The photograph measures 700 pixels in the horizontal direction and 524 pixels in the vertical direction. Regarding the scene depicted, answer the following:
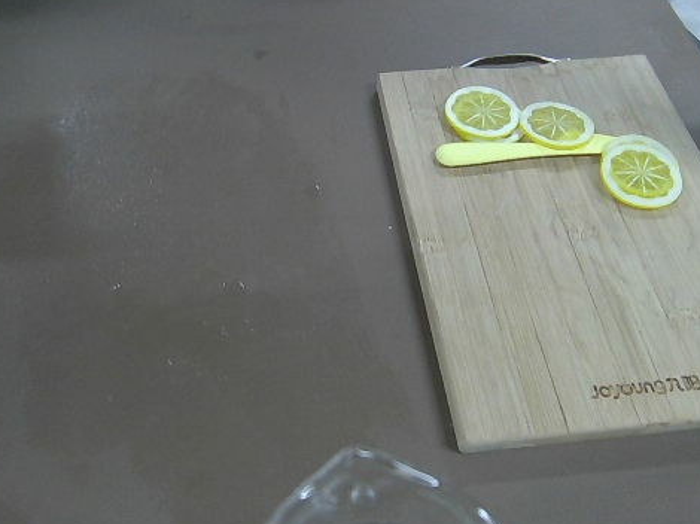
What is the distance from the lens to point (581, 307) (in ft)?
1.537

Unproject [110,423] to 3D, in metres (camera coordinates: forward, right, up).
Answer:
(0.422, -0.148, -0.100)

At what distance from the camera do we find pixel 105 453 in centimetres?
41.1

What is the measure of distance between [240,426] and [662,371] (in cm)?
26.7

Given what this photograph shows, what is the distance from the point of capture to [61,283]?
0.478 meters

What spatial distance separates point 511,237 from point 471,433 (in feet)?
0.503

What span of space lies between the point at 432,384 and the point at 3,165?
376 millimetres

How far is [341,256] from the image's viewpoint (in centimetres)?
50.3

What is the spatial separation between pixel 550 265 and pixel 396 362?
0.423 ft

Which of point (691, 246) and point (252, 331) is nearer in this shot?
point (252, 331)

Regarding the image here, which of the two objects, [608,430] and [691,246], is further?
[691,246]

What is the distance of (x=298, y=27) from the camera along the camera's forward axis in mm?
653

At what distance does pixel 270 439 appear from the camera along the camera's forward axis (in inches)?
16.61

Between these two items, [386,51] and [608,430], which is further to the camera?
[386,51]

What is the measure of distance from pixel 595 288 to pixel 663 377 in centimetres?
7.2

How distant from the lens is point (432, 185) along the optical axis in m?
0.524

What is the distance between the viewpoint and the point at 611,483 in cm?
41.8

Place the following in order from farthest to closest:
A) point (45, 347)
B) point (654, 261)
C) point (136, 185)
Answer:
point (136, 185), point (654, 261), point (45, 347)

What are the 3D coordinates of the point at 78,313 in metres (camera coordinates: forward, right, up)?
(0.465, -0.187, -0.035)

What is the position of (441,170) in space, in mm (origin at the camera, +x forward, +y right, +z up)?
(533, 70, 70)

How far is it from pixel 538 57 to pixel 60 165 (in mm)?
428

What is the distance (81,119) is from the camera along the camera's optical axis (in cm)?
57.1

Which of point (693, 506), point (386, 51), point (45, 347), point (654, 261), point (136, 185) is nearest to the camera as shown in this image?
point (693, 506)
